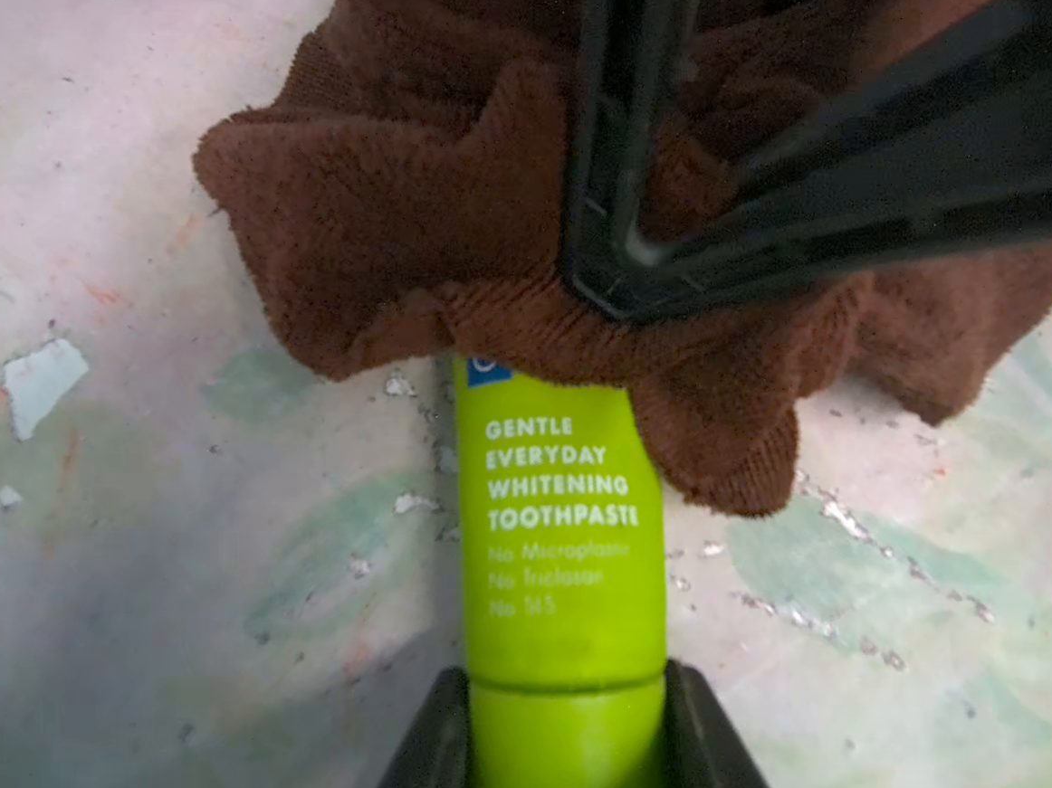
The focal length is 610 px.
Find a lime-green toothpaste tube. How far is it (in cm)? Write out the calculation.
Pixel: (559, 482)
Opposite edges: (463, 598), (664, 592)
Apparent size = sqrt((664 - 463)^2 + (598 - 592)^2) = 201 px
True size ≈ 2.9 cm
Distance from the camera = focal length * true size / apparent size = 610 * 2.9 / 201 = 8.8 cm
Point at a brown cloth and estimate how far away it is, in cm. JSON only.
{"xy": [384, 185], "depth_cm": 8.0}
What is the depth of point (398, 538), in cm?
10.3
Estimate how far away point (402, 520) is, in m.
0.104
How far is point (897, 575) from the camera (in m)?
0.106
